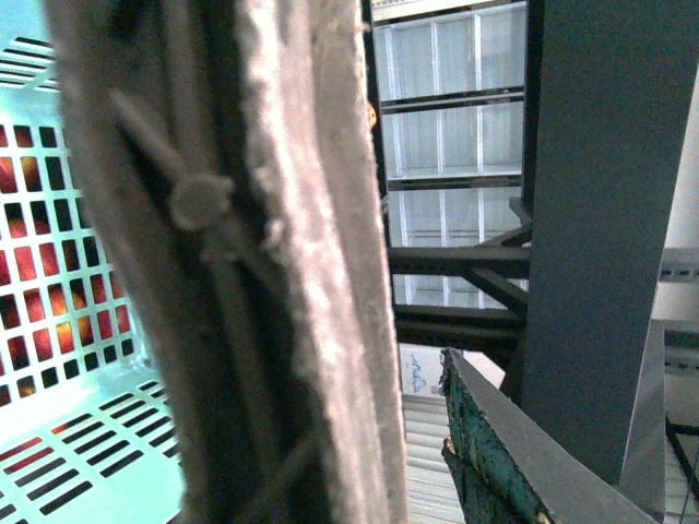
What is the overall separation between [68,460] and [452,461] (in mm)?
280

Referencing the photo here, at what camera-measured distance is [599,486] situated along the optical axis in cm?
6.4

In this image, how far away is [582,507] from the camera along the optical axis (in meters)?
0.060

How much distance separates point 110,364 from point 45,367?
0.155ft

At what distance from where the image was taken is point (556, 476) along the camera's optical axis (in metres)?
0.065

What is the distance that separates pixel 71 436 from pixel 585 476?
33.1cm

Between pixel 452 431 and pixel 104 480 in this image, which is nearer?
pixel 452 431

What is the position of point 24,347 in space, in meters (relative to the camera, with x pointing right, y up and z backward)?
(-0.214, -0.053, -0.285)

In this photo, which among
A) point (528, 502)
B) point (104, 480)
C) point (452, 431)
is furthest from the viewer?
point (104, 480)

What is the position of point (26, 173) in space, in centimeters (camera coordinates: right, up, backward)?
(-20.3, 6.0, -27.3)

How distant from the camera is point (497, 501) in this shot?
73mm

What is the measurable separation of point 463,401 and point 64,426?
32.2cm

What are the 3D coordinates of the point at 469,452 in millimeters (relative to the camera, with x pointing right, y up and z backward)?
(23, -36, -84)

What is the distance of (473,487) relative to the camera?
0.269 ft

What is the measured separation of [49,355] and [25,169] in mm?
125

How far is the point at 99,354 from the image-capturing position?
0.330 m

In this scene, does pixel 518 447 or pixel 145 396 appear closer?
pixel 518 447

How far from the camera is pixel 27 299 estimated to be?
11.11 inches

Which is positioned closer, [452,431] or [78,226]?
[452,431]

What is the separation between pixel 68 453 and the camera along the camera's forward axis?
27.8cm

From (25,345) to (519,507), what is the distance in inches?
12.76

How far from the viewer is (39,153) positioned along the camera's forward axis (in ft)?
0.913

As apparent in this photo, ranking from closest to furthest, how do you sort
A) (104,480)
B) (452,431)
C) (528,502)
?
(528,502) → (452,431) → (104,480)
